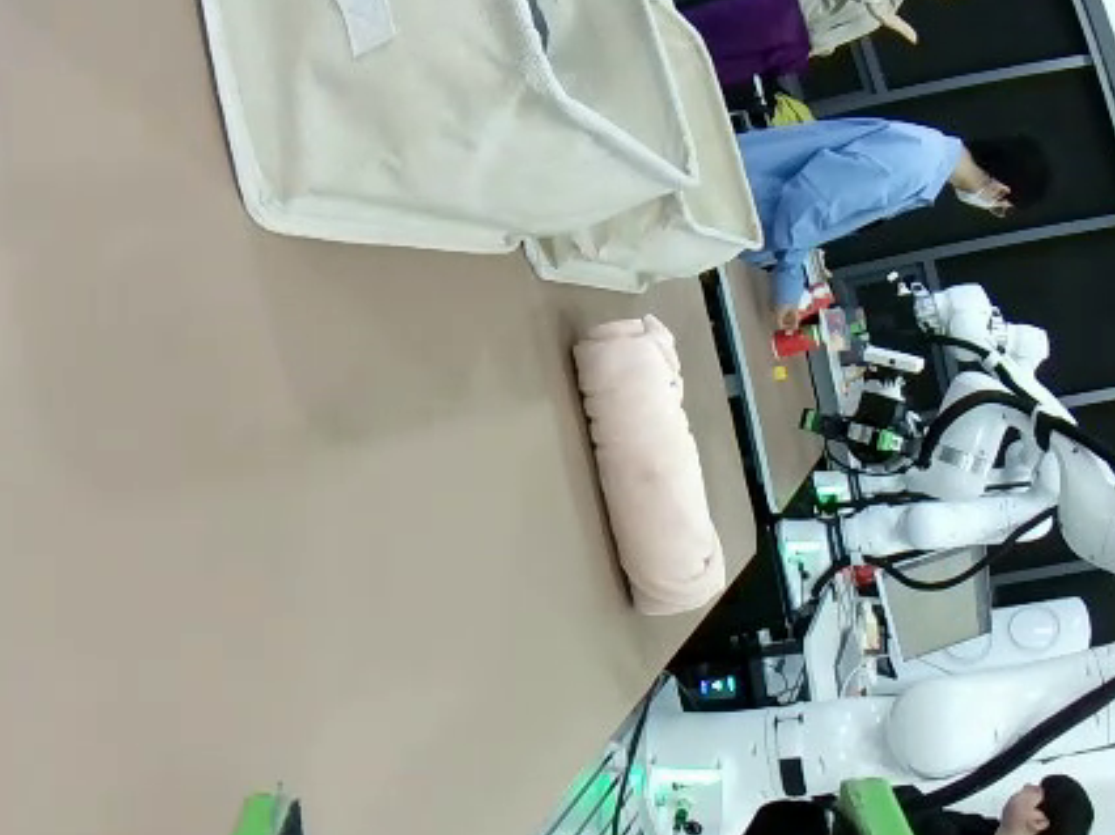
The beige towel near (x=653, y=461) is approximately 3.0 inches in width.
At full length, the beige towel near (x=653, y=461) measures close to 8.5 inches.
The baskets near (x=454, y=90) has a depth from the camera of 12.8 inches.
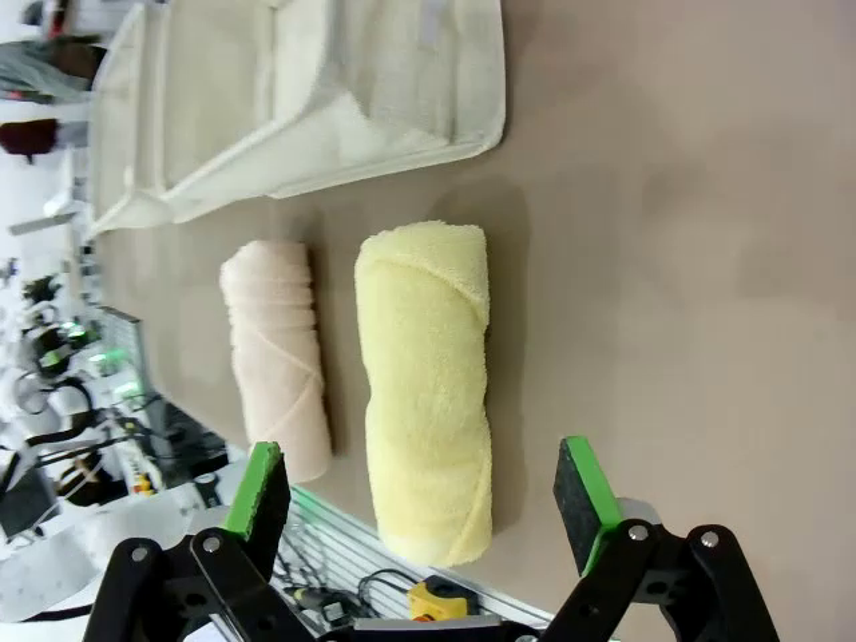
The yellow towel near (x=425, y=381) is approximately 2.7 inches in width.
The yellow towel near (x=425, y=381) has a depth from the camera of 10.5 inches.
